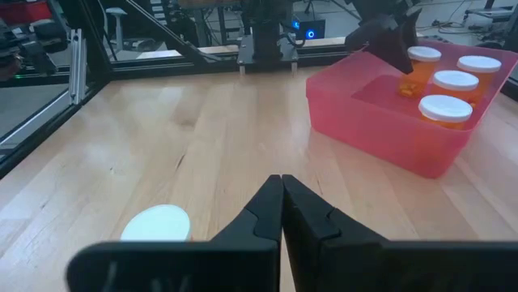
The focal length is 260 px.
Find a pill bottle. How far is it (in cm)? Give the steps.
Pixel: (425, 56)
Opposite edges: (413, 97), (425, 47)
Size in the image = sqrt((425 - 413)**2 + (97 - 47)**2) = 51 px
Physical size ~ 7.6 cm
Distance = focal length * physical size / size in the image = 260 * 7.6 / 51 = 38.7 cm
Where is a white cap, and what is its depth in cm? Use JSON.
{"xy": [445, 109], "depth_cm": 26.2}
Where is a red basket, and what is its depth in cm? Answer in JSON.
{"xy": [360, 113], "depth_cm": 29.7}
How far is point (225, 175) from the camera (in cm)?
30.8
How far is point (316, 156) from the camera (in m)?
0.33
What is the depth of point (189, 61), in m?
0.58
